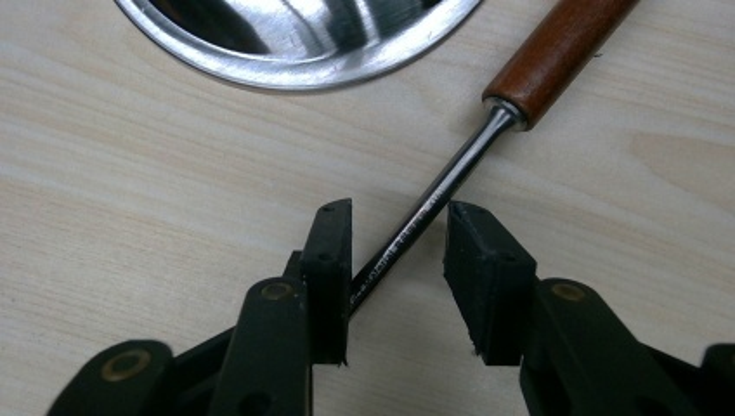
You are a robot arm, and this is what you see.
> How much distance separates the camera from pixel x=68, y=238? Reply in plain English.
It's 12.5 centimetres away.
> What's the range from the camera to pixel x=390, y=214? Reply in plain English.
Its depth is about 12.0 centimetres.
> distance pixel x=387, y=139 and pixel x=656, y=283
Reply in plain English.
That's roughly 9.6 centimetres.
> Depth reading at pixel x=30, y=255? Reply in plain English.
Estimated at 12.6 centimetres.
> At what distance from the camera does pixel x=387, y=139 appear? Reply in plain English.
The depth is 12.0 centimetres.
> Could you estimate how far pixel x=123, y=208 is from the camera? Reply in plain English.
The camera is 12.4 centimetres from pixel x=123, y=208.
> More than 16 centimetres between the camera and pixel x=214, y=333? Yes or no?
no
